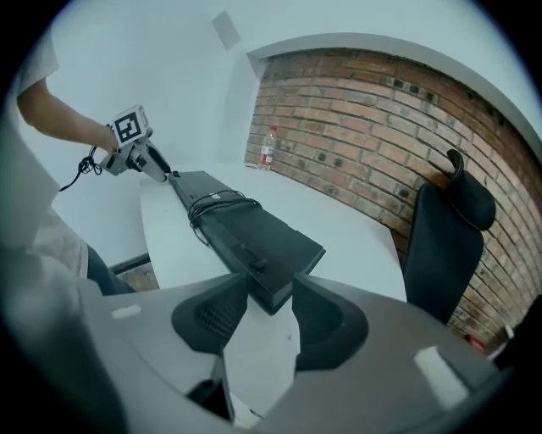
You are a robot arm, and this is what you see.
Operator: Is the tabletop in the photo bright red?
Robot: No, the tabletop is white.
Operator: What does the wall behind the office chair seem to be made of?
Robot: Brick
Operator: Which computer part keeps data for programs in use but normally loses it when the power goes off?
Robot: RAM
Operator: I'd like the distance from the camera to pixel 328,152. I need it in cm. Digits only.
Robot: 49.7
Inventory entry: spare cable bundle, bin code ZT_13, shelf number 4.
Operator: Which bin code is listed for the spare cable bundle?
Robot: The bin code listed is ZT_13.
Operator: Is the spot @ 246,234 further back in the scene than pixel 345,164? Yes or no?
Robot: no
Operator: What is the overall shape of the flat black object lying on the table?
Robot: It is a long, thin rectangle.
Operator: From the camera, how far is pixel 329,214, in cm? Digits only.
Robot: 36.0
